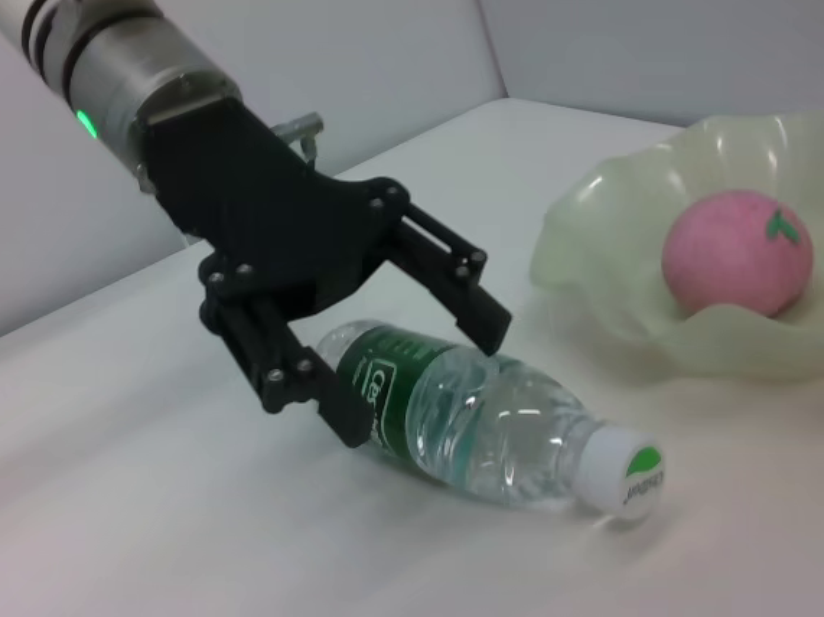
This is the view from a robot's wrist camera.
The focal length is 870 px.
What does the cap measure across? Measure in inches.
1.2 inches, roughly.
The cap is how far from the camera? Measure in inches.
About 12.1 inches.
